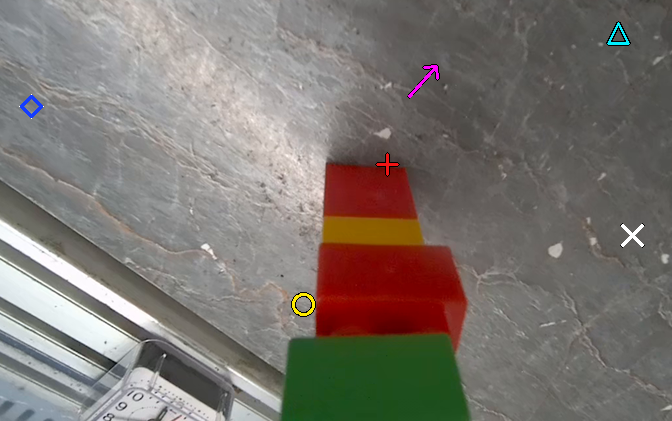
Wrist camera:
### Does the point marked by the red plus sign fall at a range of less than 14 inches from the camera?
yes

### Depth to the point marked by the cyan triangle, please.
about 5.9 inches

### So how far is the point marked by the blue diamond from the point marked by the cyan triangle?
about 8.2 inches

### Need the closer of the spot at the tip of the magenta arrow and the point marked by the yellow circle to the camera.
the spot at the tip of the magenta arrow

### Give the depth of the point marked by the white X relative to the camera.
about 7.5 inches

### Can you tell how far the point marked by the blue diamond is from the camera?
about 6.7 inches

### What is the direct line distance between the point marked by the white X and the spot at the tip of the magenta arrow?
about 4.7 inches

